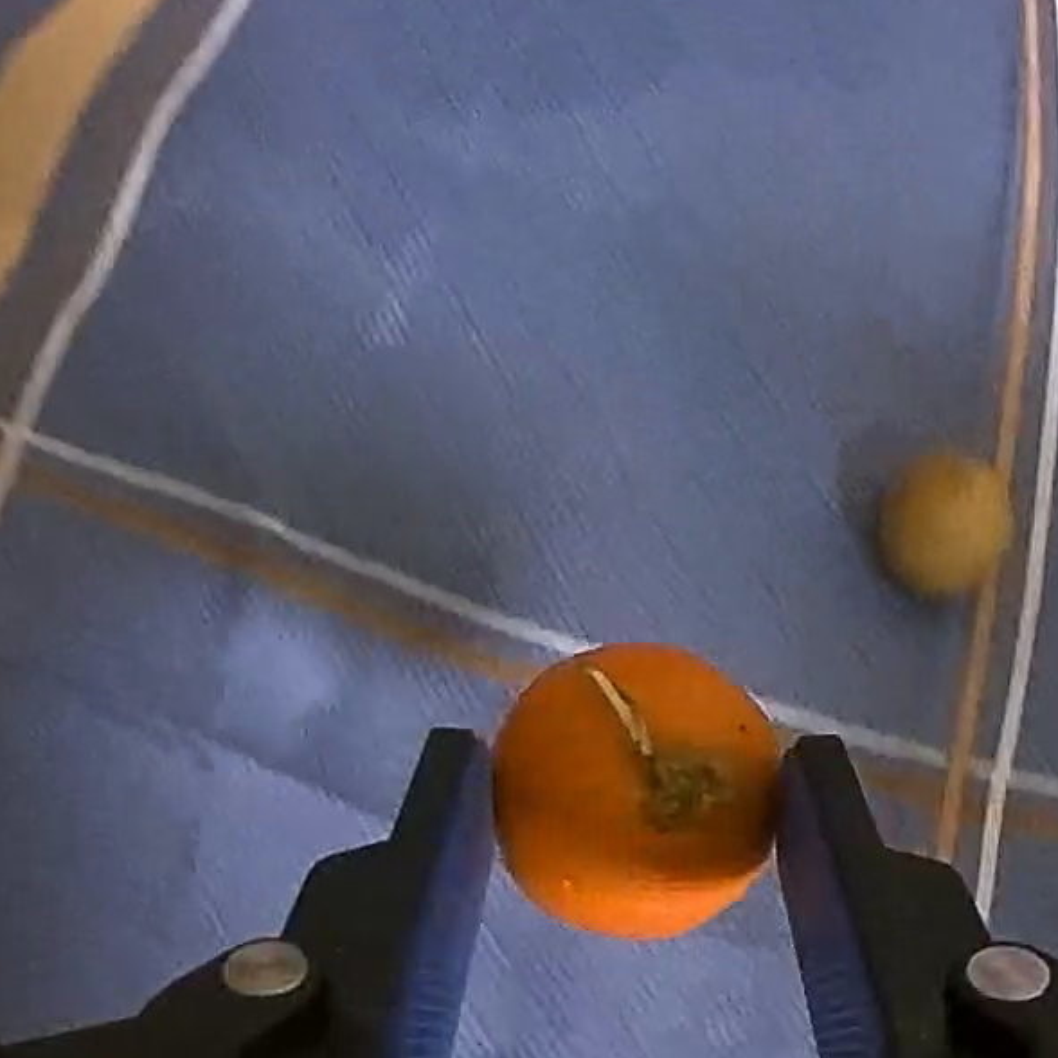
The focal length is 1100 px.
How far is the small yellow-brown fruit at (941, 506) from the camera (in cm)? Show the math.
Real span ≈ 2.9 cm
Edge pixels: (941, 447), (941, 601)
Span in the image = 601 - 447 = 154 px
Depth = focal length * real span / span in the image = 1100 * 2.9 / 154 = 20.7 cm
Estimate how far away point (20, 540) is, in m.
0.184
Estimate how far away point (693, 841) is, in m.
0.116
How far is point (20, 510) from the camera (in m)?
0.186
